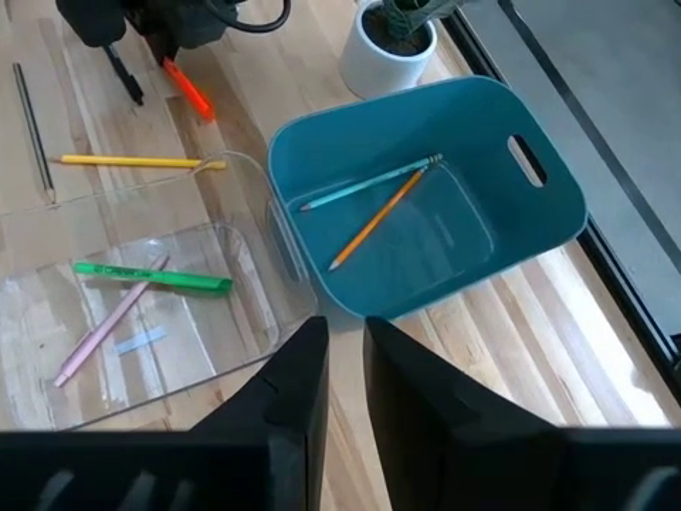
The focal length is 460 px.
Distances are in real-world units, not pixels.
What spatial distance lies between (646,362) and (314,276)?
1.388 feet

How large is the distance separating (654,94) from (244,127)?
2392 millimetres

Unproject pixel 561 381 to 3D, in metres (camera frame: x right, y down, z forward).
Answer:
(0.231, 0.133, 0.500)

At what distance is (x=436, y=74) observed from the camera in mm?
624

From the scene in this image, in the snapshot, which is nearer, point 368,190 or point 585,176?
point 368,190

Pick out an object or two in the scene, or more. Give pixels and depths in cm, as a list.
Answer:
- green pen (152, 277): 41.4 cm
- orange pencil (378, 217): 50.8 cm

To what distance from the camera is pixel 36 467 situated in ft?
0.11

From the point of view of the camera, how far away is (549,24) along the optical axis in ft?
7.26

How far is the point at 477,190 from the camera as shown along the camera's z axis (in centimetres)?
54.5

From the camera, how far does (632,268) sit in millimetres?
1782

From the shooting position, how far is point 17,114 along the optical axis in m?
0.44

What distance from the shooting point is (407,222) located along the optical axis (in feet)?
1.72

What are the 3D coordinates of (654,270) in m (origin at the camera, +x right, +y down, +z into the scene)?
(1.180, 0.057, 1.809)

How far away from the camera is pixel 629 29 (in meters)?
2.37

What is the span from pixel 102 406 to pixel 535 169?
470 millimetres

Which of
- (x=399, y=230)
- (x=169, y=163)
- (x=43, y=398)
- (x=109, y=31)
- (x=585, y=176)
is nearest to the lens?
(x=43, y=398)

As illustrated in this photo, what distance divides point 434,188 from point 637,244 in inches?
64.74
